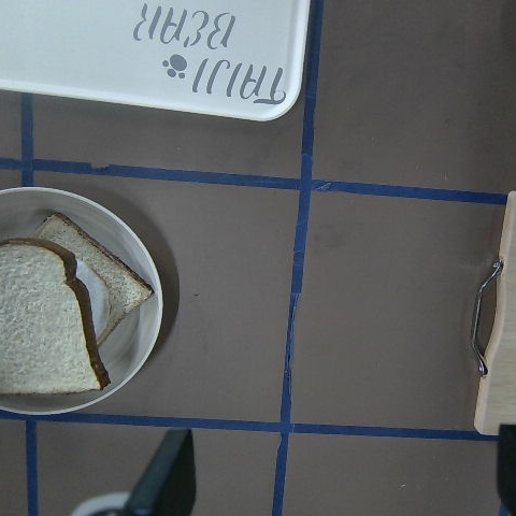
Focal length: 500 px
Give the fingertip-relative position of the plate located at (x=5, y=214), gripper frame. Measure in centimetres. Left: 28 cm, up: 6 cm and forward: 29 cm
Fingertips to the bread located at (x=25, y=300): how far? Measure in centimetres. 35 cm
